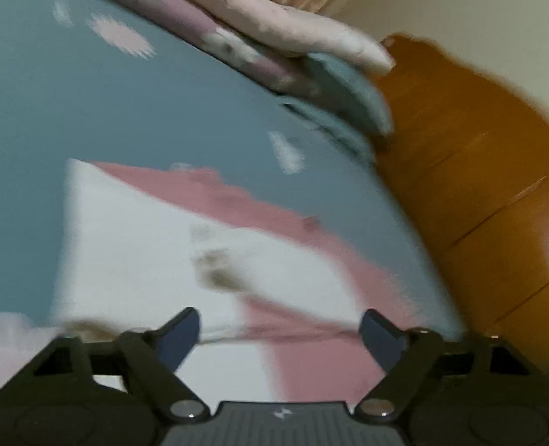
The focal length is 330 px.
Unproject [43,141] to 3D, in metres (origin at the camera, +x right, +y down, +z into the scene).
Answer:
(-0.213, -0.078, 0.237)

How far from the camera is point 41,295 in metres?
0.17

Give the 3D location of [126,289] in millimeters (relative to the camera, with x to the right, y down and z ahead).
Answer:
(-99, 44, 197)

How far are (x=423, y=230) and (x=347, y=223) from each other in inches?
18.59

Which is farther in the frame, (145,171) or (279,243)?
(279,243)

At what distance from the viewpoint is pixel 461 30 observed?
1.24 meters

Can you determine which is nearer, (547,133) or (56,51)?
(56,51)

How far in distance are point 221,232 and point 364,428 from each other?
26.9cm

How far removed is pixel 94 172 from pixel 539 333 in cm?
92.8

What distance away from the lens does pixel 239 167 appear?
1.459 feet

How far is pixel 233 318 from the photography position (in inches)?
9.76

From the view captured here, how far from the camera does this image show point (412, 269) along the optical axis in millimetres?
684

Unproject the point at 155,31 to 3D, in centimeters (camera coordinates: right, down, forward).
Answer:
(-27.9, -45.2, 62.8)

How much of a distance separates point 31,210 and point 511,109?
126.0cm

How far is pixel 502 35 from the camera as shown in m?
1.04

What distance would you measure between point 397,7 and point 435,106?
1.09 metres

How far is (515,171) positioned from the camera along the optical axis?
2.545 ft

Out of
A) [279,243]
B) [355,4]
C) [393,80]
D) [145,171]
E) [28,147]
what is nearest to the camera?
[28,147]

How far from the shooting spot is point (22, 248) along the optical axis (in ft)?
0.56

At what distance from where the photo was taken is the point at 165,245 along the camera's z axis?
9.91 inches

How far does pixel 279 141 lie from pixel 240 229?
344mm

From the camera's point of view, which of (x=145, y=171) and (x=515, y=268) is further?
(x=515, y=268)

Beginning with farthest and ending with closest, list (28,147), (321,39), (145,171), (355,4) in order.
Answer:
(355,4) > (321,39) > (145,171) > (28,147)
